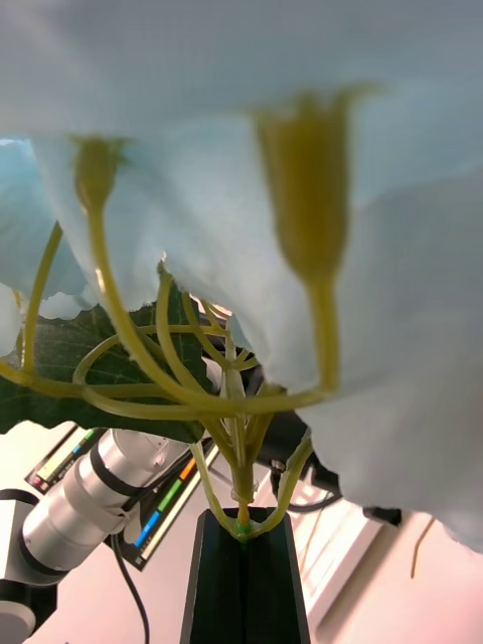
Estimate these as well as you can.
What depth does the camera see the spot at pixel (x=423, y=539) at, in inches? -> Roughly 18.4 inches.
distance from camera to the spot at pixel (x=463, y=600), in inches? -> Around 14.8 inches.
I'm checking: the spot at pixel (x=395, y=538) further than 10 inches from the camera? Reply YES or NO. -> YES
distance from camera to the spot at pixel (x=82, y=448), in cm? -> It's 178.5 centimeters away.
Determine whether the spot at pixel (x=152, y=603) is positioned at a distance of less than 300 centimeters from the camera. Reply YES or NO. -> YES
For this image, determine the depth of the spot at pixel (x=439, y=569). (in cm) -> Roughly 42.1 centimeters from the viewpoint.
